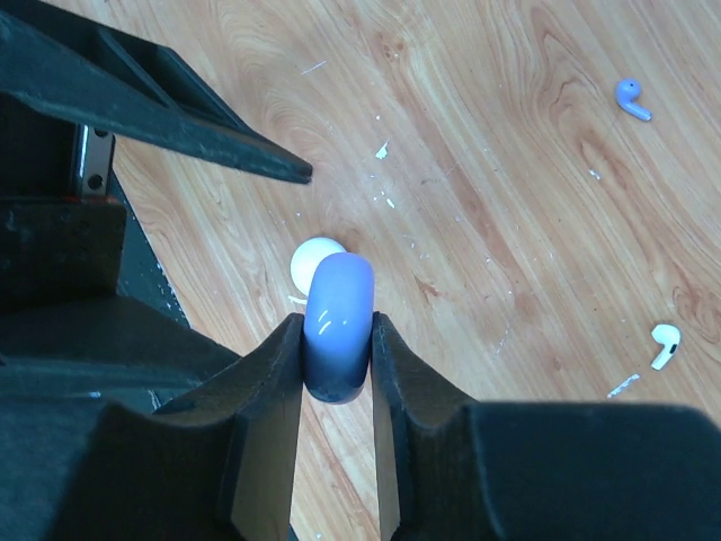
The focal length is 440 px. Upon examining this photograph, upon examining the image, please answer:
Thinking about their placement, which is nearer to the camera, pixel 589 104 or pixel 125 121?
pixel 125 121

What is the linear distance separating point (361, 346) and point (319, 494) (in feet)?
0.994

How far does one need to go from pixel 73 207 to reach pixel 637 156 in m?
0.347

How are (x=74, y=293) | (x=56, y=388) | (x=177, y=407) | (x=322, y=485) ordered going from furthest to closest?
(x=322, y=485) > (x=74, y=293) > (x=56, y=388) > (x=177, y=407)

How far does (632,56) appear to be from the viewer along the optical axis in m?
0.312

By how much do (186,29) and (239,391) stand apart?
411 millimetres

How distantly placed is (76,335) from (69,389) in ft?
0.061

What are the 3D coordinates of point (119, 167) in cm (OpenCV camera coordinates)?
(-22.4, -9.4, 41.0)

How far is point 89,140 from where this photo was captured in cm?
15.6

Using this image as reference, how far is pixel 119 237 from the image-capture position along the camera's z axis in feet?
0.567

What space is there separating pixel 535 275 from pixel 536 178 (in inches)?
2.87

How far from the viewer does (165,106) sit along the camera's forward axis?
11.1 cm

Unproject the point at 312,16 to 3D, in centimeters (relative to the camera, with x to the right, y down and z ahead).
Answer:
(-3.7, -21.1, 36.5)

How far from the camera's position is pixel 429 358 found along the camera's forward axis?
350 millimetres

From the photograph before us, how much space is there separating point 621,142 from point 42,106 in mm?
345

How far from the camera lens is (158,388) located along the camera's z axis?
5.40 inches

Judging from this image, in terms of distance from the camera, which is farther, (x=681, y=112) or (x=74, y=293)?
(x=681, y=112)

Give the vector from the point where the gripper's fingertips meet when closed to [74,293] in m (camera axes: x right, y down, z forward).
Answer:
(-0.100, -0.010, 0.015)

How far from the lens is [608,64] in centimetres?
31.6

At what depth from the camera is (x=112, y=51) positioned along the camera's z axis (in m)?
0.131

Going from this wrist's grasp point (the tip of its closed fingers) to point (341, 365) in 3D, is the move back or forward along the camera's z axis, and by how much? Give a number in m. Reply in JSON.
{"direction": "back", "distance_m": 0.025}

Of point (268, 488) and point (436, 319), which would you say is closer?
point (268, 488)

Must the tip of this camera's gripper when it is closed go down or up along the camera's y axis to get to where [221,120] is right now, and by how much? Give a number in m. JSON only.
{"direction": "up", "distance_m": 0.067}

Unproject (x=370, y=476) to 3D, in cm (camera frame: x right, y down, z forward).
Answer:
(1.1, 17.3, 36.3)

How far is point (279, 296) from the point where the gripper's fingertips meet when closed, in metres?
0.235

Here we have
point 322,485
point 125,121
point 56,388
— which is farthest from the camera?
point 322,485

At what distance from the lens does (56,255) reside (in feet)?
0.504
